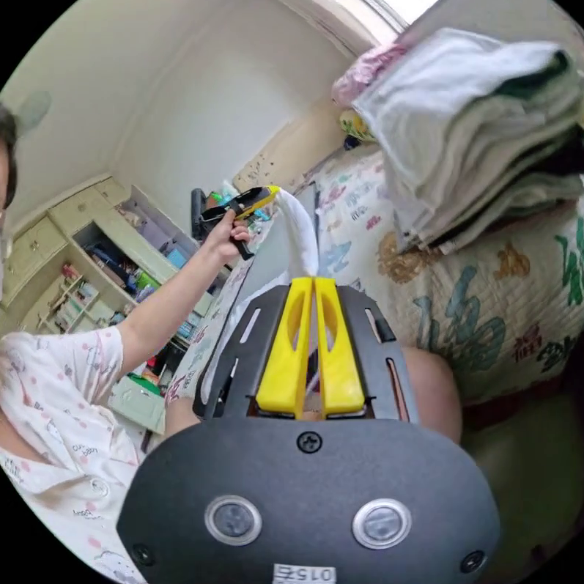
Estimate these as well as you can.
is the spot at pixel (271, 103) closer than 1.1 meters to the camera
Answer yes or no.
No.

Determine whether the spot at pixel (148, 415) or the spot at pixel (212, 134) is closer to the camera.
spot at pixel (148, 415)

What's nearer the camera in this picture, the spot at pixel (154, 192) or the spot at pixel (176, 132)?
spot at pixel (176, 132)

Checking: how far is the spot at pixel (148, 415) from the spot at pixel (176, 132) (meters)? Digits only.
5.26

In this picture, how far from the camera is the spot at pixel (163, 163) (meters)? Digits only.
3.44

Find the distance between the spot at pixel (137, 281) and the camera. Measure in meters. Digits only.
3.62

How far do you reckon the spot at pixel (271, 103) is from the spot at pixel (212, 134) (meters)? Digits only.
1.25

